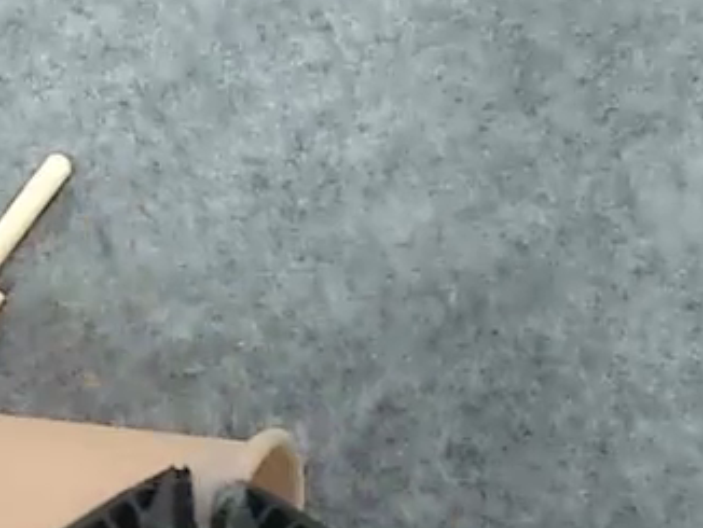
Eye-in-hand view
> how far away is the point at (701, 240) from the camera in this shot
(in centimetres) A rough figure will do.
20
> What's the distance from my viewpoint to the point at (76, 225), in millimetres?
203
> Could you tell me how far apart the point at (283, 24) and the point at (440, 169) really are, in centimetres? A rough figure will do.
5
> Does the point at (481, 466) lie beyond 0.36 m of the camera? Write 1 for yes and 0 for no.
0
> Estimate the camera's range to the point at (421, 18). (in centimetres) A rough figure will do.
22
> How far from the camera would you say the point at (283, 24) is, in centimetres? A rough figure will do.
22
